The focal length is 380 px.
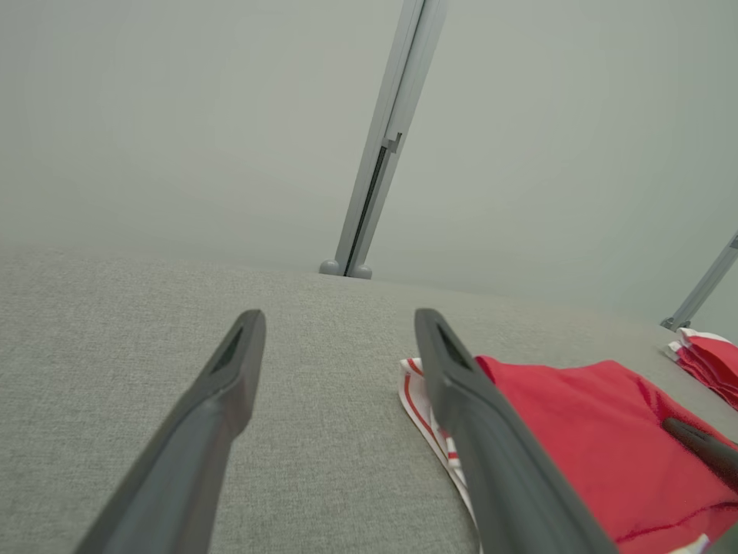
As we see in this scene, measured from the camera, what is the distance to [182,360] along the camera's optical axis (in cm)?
23.9

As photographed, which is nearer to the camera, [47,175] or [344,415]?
[344,415]

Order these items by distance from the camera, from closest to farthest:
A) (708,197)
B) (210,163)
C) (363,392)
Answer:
(363,392)
(210,163)
(708,197)

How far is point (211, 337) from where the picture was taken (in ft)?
0.874

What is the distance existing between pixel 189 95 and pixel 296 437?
564 millimetres

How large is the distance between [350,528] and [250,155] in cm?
59.6

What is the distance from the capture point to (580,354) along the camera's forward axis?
1.331ft

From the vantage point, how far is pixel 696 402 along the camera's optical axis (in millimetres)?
386

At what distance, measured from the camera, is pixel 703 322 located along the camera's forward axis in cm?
116.1

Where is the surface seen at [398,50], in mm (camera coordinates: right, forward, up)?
(47, 619, 362)

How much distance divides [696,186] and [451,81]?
0.696 meters

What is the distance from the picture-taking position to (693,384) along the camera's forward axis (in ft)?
1.405

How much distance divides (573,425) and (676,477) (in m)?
0.069

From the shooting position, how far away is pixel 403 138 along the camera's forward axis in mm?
690

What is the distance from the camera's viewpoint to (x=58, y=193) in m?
0.582

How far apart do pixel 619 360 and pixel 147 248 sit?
736 millimetres

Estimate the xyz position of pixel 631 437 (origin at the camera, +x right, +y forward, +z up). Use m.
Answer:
(0.188, 0.269, -0.115)

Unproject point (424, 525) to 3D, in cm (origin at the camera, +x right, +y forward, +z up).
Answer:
(2.8, 18.6, -12.6)

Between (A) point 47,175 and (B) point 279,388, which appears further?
(A) point 47,175

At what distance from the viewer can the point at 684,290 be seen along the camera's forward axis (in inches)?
43.79

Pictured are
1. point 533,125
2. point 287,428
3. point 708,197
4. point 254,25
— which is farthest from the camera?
point 708,197

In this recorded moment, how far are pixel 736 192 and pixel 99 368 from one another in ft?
4.408

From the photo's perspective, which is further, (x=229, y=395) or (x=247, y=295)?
(x=247, y=295)
